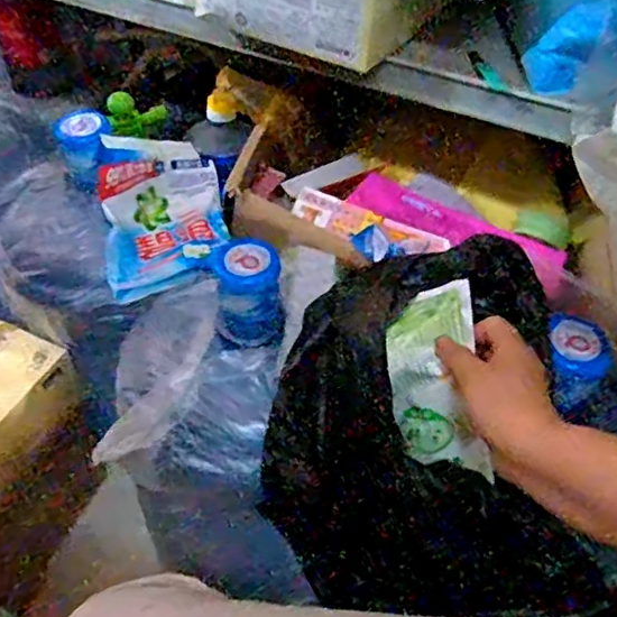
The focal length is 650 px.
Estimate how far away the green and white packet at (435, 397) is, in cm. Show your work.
Edge pixels: (464, 280), (490, 483)
True span ≈ 16.1 cm
Apparent span = √((490 − 464)² + (483 − 280)²) = 205 px
Distance from the camera = focal length × true span / apparent span = 650 × 16.1 / 205 = 51.0 cm
